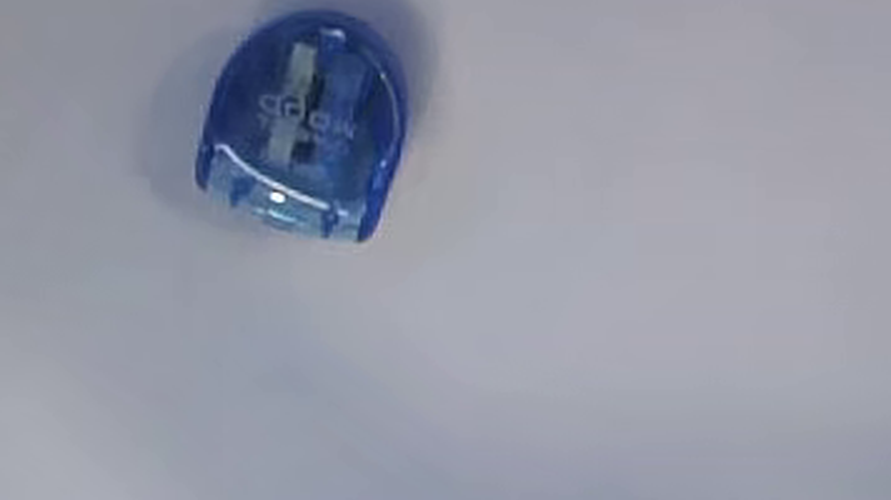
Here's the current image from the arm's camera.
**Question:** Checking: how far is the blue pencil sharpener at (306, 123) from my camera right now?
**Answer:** 22.2cm.

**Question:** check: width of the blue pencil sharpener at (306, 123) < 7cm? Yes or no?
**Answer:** Yes.

